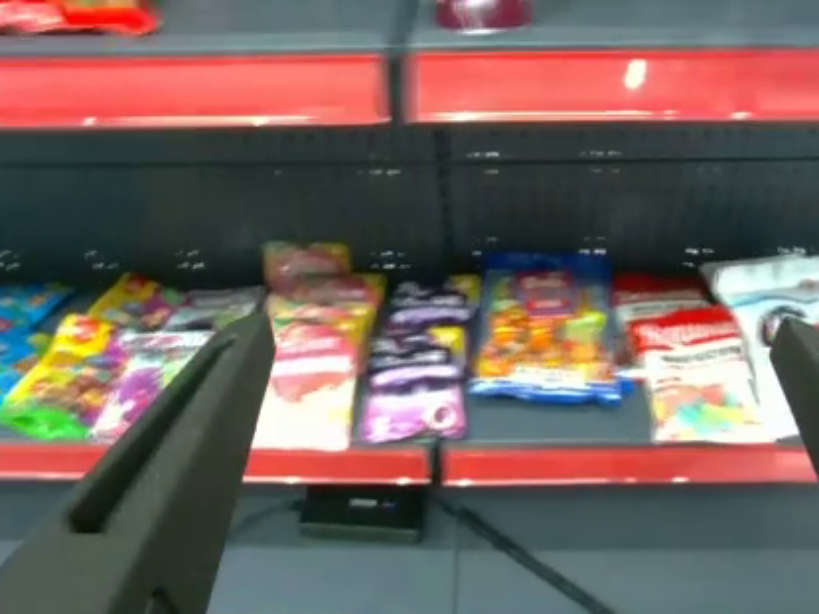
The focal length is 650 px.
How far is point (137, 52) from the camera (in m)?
0.398
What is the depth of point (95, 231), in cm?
84.2
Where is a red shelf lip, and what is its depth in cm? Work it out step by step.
Pixel: (604, 85)
Opposite edges: (758, 49), (759, 118)
Span in the image = √((759 - 758)² + (118 - 49)²) = 69 px
True span ≈ 3.9 cm
Depth = focal length · true span / span in the image = 650 · 3.9 / 69 = 36.7 cm
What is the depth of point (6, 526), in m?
1.068
